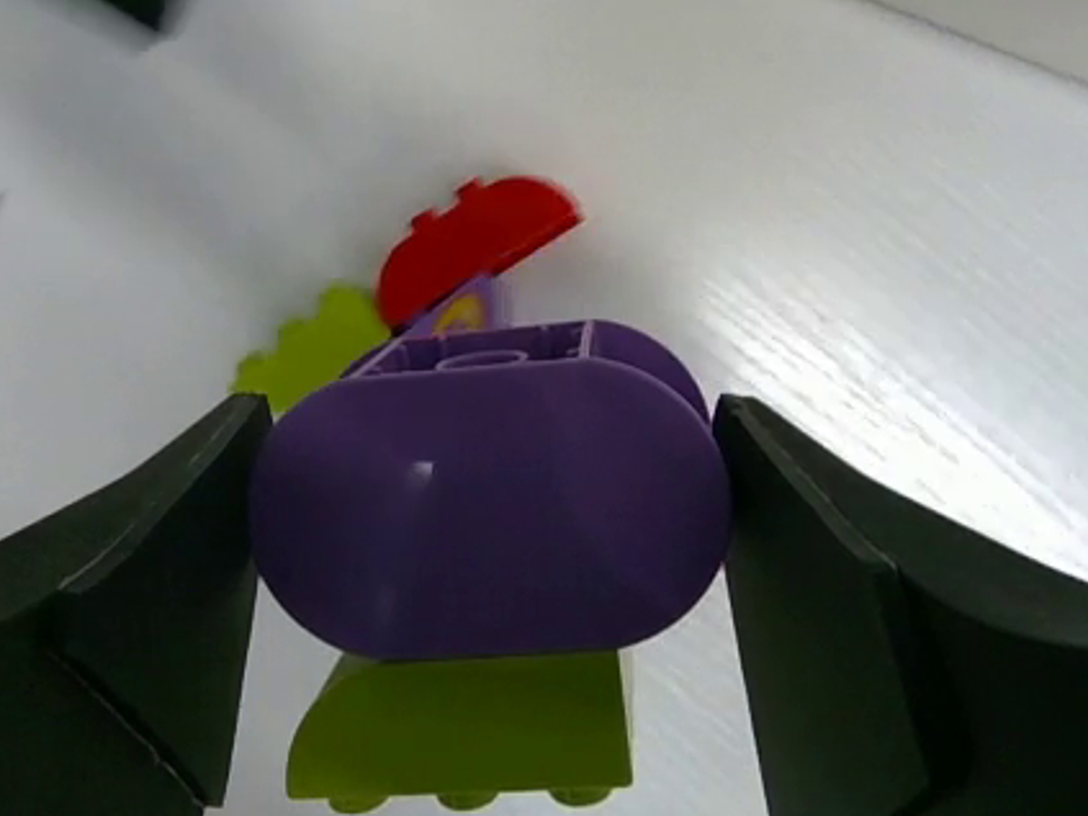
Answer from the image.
Prompt: In the real world, how wide is the purple lego at pixel 497,490?
A: 1.5 inches B: 0.7 inches C: 1.0 inches D: 2.3 inches
Response: D

Prompt: Estimate the distance between the camera and the purple lego at pixel 497,490.
A: 7.4 inches B: 4.8 inches
Response: B

Prompt: please estimate depth for the lime green lego at pixel 461,732
A: 5.2 inches B: 3.4 inches
Response: A

